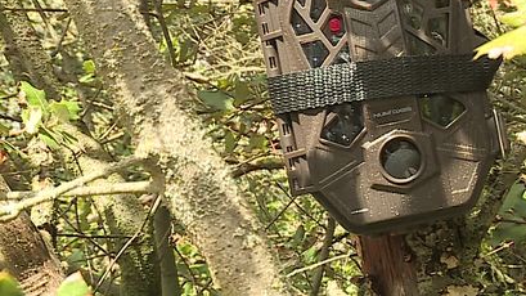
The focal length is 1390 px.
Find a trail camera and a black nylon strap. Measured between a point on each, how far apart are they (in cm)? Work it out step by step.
Trail camera: at (378, 77), depth: about 64.5 cm
Black nylon strap: at (378, 80), depth: about 64.5 cm
Gap across the image: about 0.1 cm
Depth gap = 64.5 - 64.5 = 0.0 cm
Straight-line distance = sqrt(gap across the image^2 + depth gap^2) = sqrt(0.1^2 + 0.0^2) = 0.1 cm
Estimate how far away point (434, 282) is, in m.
0.693
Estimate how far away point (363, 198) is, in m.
0.644
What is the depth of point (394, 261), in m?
0.684
